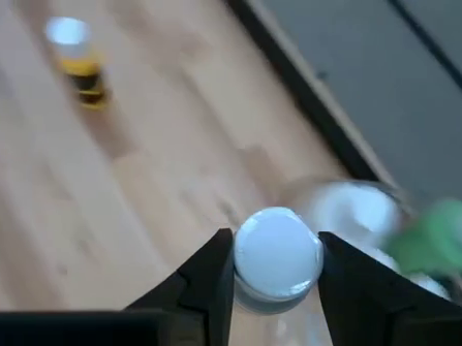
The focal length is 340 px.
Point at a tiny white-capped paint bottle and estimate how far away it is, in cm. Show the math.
Pixel: (275, 256)
Endpoints: (278, 207), (278, 312)
Size in the image = 312 − 207 = 105 px
Actual size ≈ 3.1 cm
Distance from the camera = focal length × actual size ÷ size in the image = 340 × 3.1 ÷ 105 = 10.0 cm
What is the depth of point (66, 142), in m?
0.343
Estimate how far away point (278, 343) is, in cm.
32.3
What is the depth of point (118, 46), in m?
0.387
